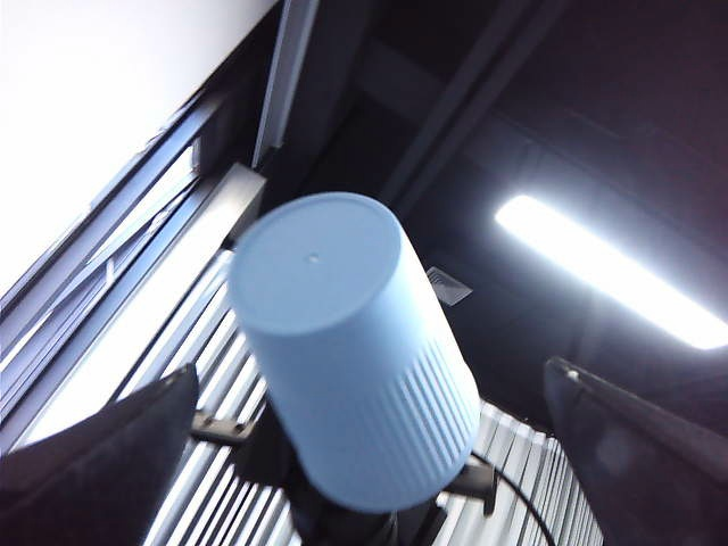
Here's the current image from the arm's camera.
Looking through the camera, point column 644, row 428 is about 9.4 centimetres away.
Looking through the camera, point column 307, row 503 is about 26.3 centimetres away.
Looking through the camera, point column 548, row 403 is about 13.2 centimetres away.
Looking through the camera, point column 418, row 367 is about 20.9 centimetres away.
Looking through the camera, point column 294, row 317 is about 19.8 centimetres away.
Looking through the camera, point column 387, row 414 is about 20.7 centimetres away.
